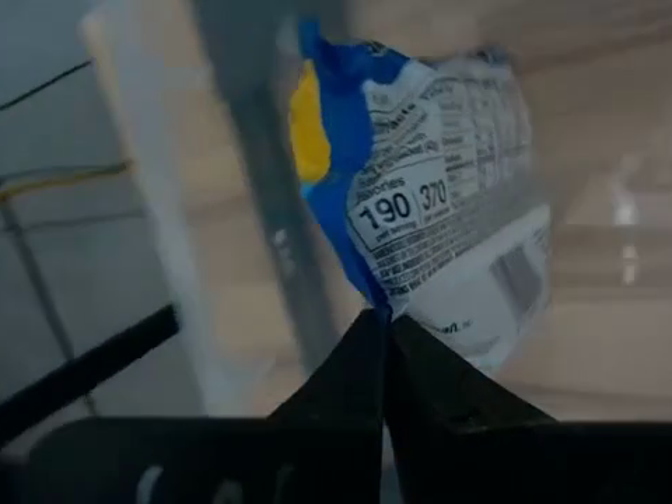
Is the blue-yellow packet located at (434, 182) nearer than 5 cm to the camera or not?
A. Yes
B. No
B
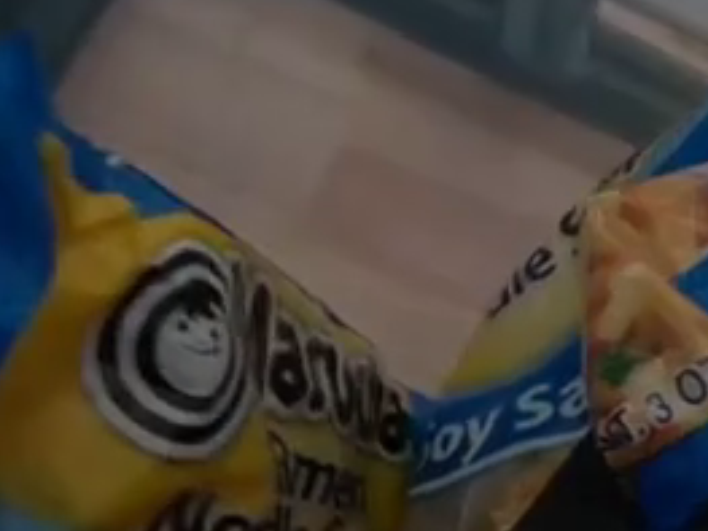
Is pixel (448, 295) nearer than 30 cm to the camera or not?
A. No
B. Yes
B
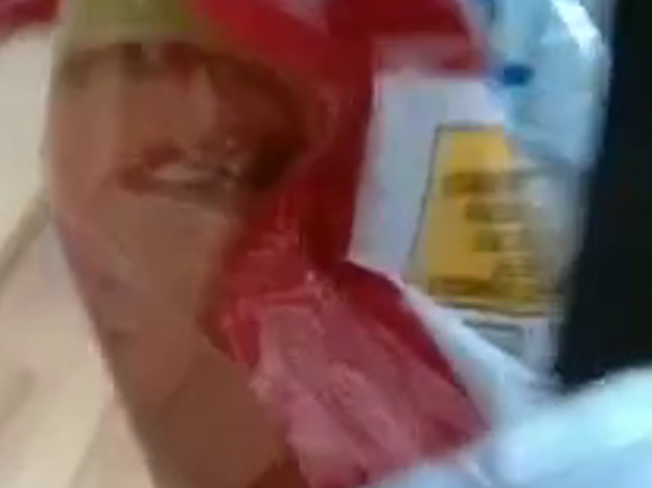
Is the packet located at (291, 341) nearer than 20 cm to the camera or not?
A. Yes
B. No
A
